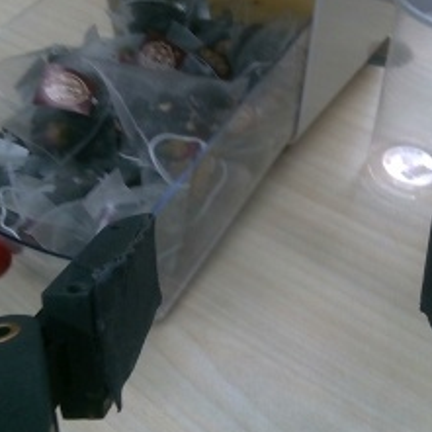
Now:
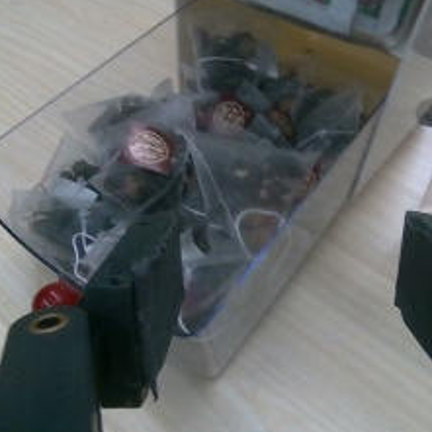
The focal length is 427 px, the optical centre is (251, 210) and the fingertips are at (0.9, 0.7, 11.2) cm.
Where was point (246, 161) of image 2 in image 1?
[169, 93]
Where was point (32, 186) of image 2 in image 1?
out of view
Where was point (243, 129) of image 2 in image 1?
[173, 70]
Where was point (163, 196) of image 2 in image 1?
[91, 141]
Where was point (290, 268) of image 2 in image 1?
[233, 209]
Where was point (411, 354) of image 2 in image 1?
[369, 286]
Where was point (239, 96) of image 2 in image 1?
[169, 39]
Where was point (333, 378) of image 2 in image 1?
[285, 313]
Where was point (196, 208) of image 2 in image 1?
[133, 155]
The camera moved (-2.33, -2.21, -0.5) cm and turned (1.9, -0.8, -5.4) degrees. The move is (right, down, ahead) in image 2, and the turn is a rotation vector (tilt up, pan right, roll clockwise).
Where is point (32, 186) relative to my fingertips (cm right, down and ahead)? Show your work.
Same point in image 1: out of view, so can't triangulate
Depth by eye: about 18.9 cm
Right of the camera = (x - centre x) * depth / focal length = (32 - 251) * 18.9 / 427 = -9.7 cm
Down from the camera = (y - centre y) * depth / focal length = (186 - 210) * 18.9 / 427 = -1.1 cm
From the fingertips = (right, down, depth) - fingertips = (-9.7, -1.1, 18.9) - (0.9, 0.7, 11.2) = (-10.6, -1.8, 7.7) cm
Would the fingertips close on that exact spot? no
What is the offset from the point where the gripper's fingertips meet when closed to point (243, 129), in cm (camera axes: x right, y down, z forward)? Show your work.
Same point in image 1: (173, 70)
Lens distortion: small
Corrected for the turn = (173, 70) rotated by (-1.9, 0.8, 5.4) degrees = (193, 79)
Shift in x = 193 - 243 = -50 px
Pixels from centre = 193 - 251 = -58 px
Depth = (focal length * move right - pixels from centre * move ahead) / shift = (427 * (-2.33) - (-58) * (-0.5)) / (-50) = (-994.91 - 29) / (-50) = -1023.91 / (-50) = 20.5 cm
Right of the camera = (x - centre x) * depth / focal length = (243 - 251) * 20.5 / 427 = -0.4 cm
Down from the camera = (y - centre y) * depth / focal length = (129 - 210) * 20.5 / 427 = -3.9 cm
From the fingertips = (right, down, depth) - fingertips = (-0.4, -3.9, 20.5) - (0.9, 0.7, 11.2) = (-1.3, -4.6, 9.3) cm
Would the fingertips close on that exact spot? no
